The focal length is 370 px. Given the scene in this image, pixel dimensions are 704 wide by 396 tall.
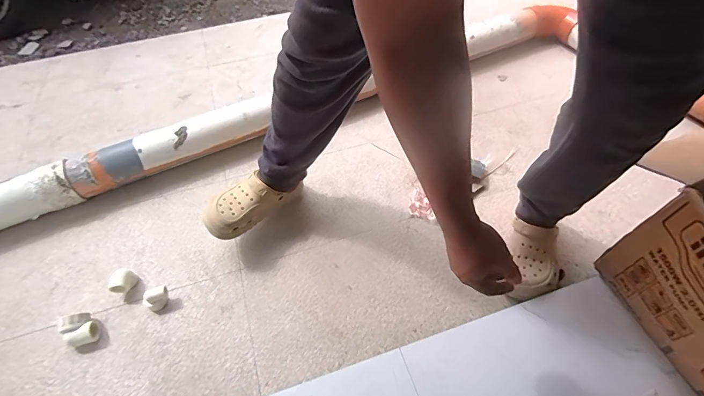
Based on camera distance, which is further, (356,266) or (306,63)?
(356,266)

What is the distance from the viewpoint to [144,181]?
3.474ft

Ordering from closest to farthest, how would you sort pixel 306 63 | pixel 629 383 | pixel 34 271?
1. pixel 306 63
2. pixel 629 383
3. pixel 34 271

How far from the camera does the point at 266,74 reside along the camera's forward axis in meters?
1.325

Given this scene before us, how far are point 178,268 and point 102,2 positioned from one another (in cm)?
179.3

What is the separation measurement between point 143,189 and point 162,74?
55.2 cm

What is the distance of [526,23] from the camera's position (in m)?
1.404

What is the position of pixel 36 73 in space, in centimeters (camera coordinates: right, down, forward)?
(-121.1, -47.9, 140.6)

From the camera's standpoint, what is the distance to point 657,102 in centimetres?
45.4

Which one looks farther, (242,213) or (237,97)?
(237,97)

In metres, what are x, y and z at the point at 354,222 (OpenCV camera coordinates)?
(0.008, 0.065, 0.959)

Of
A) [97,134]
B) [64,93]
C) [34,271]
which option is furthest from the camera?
[64,93]

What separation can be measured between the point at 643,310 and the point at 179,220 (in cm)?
109.1

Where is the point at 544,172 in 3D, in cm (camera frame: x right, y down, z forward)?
(36.0, -4.8, 68.6)

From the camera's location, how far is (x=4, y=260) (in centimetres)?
93.6

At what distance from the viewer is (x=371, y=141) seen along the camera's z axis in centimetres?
112.7

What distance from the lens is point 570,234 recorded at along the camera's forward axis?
92.1 centimetres

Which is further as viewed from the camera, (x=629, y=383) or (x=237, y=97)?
(x=237, y=97)

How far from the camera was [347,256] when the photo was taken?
0.905m

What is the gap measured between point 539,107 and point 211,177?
1051mm

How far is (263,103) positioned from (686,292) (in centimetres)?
106.1

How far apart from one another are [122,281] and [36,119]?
0.877m

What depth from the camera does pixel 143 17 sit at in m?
1.880
